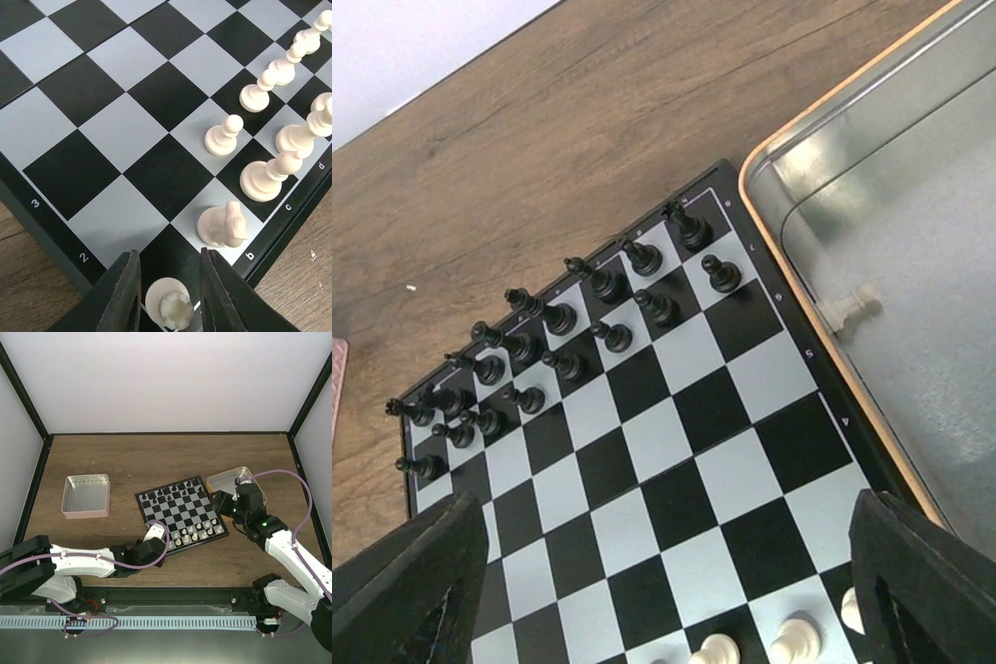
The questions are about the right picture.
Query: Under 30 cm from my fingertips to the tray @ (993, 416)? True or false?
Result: True
